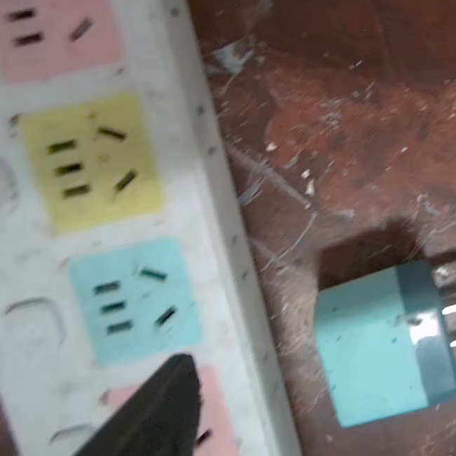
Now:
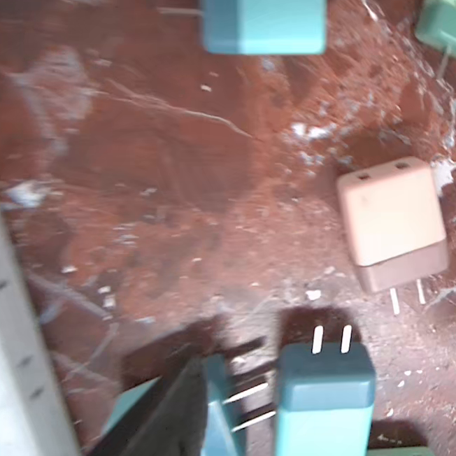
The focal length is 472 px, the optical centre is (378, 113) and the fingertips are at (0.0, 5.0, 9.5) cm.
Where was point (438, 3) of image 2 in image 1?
out of view
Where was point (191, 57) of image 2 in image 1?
out of view
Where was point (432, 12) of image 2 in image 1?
out of view
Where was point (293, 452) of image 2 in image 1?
out of view
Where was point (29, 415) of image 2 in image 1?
[240, 296]
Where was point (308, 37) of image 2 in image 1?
out of view
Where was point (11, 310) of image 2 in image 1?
[220, 181]
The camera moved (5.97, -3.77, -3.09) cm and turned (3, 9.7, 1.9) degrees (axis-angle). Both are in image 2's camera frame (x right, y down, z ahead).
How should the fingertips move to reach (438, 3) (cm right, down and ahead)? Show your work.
Same point in image 1: out of view, so can't triangulate
Estimated depth ≈ 19.9 cm
Right of the camera ≈ 2.5 cm
Down from the camera ≈ -4.4 cm
Offset = (right, down, depth) - fingertips = (2.5, -4.4, 19.9) - (0.0, 5.0, 9.5) = (2.5, -9.4, 10.4) cm
Between the fingers? no
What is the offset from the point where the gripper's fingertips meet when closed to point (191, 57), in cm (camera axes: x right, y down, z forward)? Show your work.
Same point in image 1: out of view, so can't triangulate
Estimated depth ≈ 19.8 cm
Right of the camera ≈ -7.8 cm
Down from the camera ≈ -2.2 cm
Offset = (right, down, depth) - fingertips = (-7.8, -2.2, 19.8) - (0.0, 5.0, 9.5) = (-7.8, -7.2, 10.3) cm
Between the fingers? no
